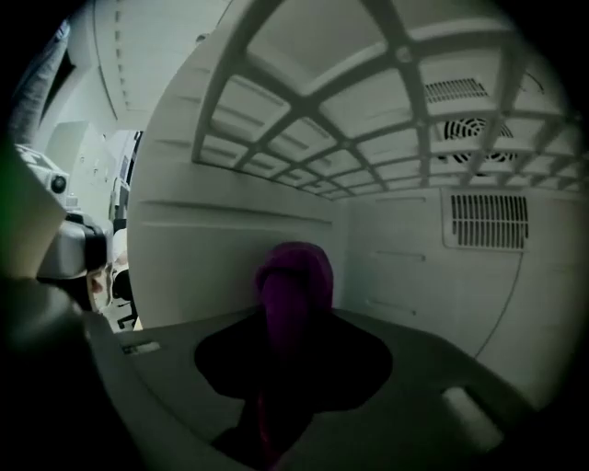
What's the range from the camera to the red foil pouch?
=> I'd need a view that shows the red foil pouch, and this one doesn't.
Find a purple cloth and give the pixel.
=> (294,281)
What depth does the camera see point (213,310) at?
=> 8 cm.
